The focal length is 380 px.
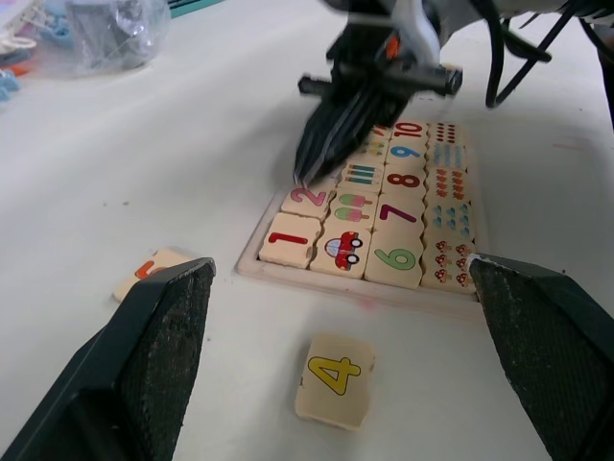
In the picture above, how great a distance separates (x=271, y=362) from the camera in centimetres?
15.7

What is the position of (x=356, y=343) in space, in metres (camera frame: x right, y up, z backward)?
(0.020, -0.048, -0.161)

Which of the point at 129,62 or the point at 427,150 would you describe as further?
the point at 129,62

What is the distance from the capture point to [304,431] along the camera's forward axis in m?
0.14

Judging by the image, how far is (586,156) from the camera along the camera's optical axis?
0.28 meters

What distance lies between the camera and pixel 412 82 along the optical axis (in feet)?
0.68

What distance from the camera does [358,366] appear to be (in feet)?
0.50

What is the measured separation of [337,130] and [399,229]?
0.223 feet

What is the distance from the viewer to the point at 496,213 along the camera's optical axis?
0.23 m

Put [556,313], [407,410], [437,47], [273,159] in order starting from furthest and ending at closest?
[273,159], [437,47], [407,410], [556,313]

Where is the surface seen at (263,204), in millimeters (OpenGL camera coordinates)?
(-29, 17, -236)

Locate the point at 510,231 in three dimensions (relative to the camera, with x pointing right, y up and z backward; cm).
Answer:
(11.8, -0.1, -21.8)

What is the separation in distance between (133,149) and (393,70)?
19.9cm

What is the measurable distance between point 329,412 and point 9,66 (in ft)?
1.47

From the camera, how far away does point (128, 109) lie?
0.34m

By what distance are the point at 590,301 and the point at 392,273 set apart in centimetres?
12.2

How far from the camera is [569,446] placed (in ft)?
0.21

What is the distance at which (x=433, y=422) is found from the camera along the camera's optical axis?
0.14m

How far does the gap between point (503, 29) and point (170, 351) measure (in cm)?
22.9

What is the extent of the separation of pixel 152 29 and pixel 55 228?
28.4cm

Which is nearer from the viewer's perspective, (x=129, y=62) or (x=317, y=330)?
(x=317, y=330)

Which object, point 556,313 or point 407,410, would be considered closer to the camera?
point 556,313

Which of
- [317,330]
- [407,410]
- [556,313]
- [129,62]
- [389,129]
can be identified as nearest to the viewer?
[556,313]
